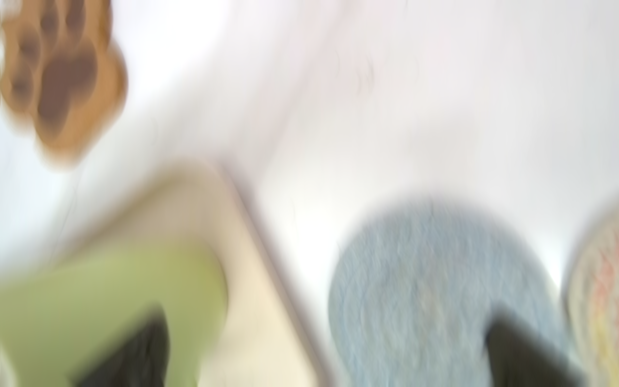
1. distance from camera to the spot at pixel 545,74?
Around 12.9 centimeters
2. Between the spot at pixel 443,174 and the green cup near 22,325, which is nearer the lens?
The green cup near 22,325
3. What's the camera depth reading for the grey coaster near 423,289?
Around 16.0 centimeters
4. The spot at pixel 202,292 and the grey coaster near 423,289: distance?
Around 11.2 centimeters
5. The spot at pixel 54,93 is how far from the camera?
Around 22.8 centimeters
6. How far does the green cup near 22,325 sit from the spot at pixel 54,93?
Around 18.2 centimeters
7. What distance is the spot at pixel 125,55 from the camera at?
Around 21.0 centimeters
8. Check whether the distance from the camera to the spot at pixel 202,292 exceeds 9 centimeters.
Yes
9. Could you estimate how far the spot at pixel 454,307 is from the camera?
Around 15.5 centimeters
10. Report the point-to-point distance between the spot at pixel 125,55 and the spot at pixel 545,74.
Around 24.0 centimeters
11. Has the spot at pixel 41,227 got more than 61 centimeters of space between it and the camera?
No
